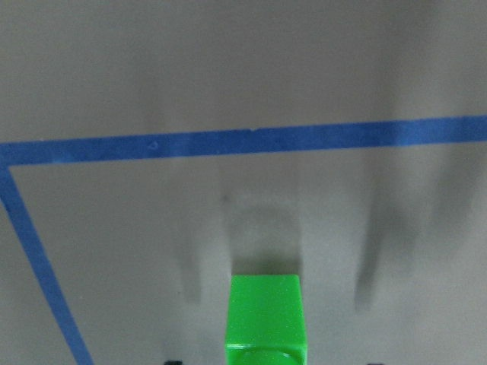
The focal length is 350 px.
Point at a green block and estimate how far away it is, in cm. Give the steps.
Position in the image: (266, 328)
Endpoints: (227, 319), (303, 319)
Size in pixels = 303 − 227 = 76 px
True size ≈ 3.1 cm
Distance from the camera = focal length × true size / size in pixels = 350 × 3.1 / 76 = 14.3 cm
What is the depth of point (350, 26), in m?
0.12
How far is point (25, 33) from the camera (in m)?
0.12
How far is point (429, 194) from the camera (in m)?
0.14
